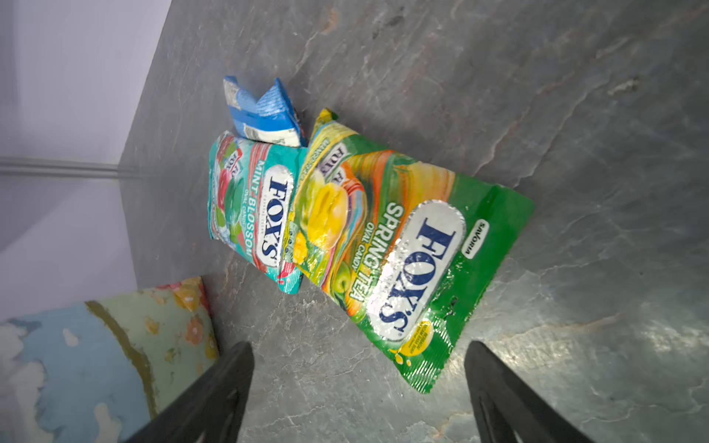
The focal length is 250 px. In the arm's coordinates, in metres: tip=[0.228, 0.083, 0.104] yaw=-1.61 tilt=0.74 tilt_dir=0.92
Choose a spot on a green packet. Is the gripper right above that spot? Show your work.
Green packet: pixel (402, 268)
Going straight down, the gripper lands at: (431, 295)
Offset right in the image: about -0.017 m
Offset up in the image: about 0.015 m
Image right, in the arm's axes = (cos(yaw), sin(yaw)) = (cos(-1.61), sin(-1.61)) = (-0.039, -0.999)
Image up, in the arm's axes = (-sin(yaw), cos(yaw)) = (0.999, -0.039)
Move = offset right * image right + offset up * image up = -0.017 * (-0.039, -0.999) + 0.015 * (0.999, -0.039) = (0.016, 0.016) m
Goal = tip + move = (0.228, 0.083) + (0.016, 0.016) = (0.244, 0.099) m
Distance to move = sqrt(0.016^2 + 0.016^2) = 0.023 m
Lined up (within 0.02 m)? 0.023 >= 0.02, so no
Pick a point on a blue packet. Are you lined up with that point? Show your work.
Blue packet: pixel (265, 112)
Going straight down, the gripper lands at: (431, 295)
Offset right in the image: about -0.146 m
Offset up in the image: about 0.127 m
Image right, in the arm's axes = (cos(yaw), sin(yaw)) = (cos(-1.61), sin(-1.61)) = (-0.039, -0.999)
Image up, in the arm's axes = (-sin(yaw), cos(yaw)) = (0.999, -0.039)
Move = offset right * image right + offset up * image up = -0.146 * (-0.039, -0.999) + 0.127 * (0.999, -0.039) = (0.133, 0.141) m
Goal = tip + move = (0.228, 0.083) + (0.133, 0.141) = (0.361, 0.224) m
Distance to move = sqrt(0.133^2 + 0.141^2) = 0.194 m
Lined up (within 0.02 m)? 0.194 >= 0.02, so no
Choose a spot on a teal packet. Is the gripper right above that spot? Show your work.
Teal packet: pixel (253, 206)
Going straight down, the gripper lands at: (431, 295)
Offset right in the image: about -0.180 m
Offset up in the image: about 0.048 m
Image right, in the arm's axes = (cos(yaw), sin(yaw)) = (cos(-1.61), sin(-1.61)) = (-0.039, -0.999)
Image up, in the arm's axes = (-sin(yaw), cos(yaw)) = (0.999, -0.039)
Move = offset right * image right + offset up * image up = -0.180 * (-0.039, -0.999) + 0.048 * (0.999, -0.039) = (0.055, 0.178) m
Goal = tip + move = (0.228, 0.083) + (0.055, 0.178) = (0.283, 0.261) m
Distance to move = sqrt(0.055^2 + 0.178^2) = 0.186 m
Lined up (within 0.02 m)? 0.186 >= 0.02, so no
